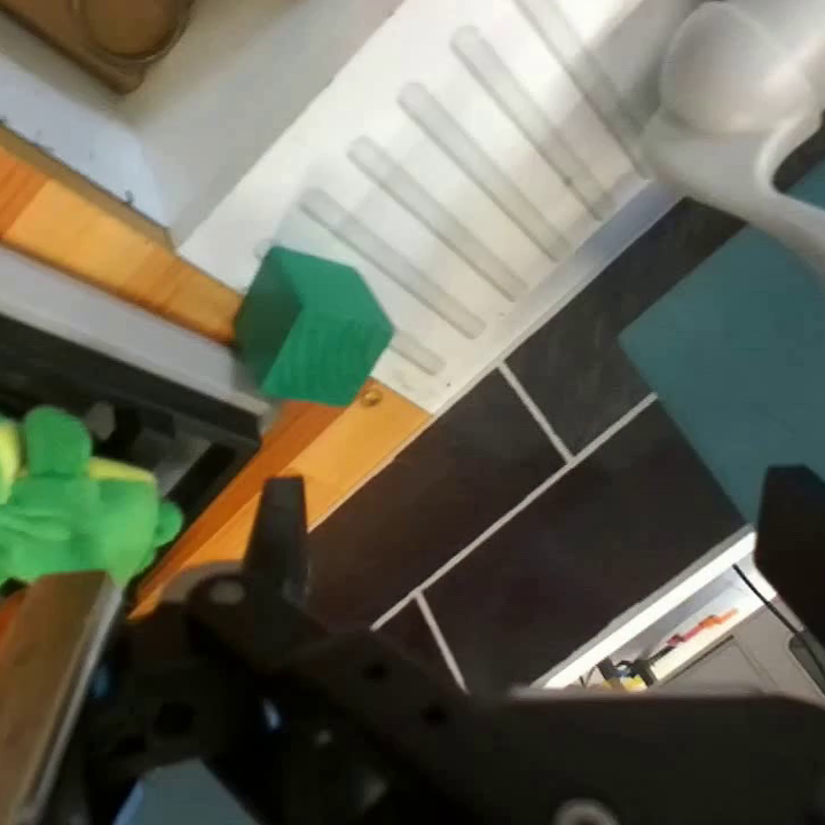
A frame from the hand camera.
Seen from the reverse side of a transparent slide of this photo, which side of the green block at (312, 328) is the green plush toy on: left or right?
Right
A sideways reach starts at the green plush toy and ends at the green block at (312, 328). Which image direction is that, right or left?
Right
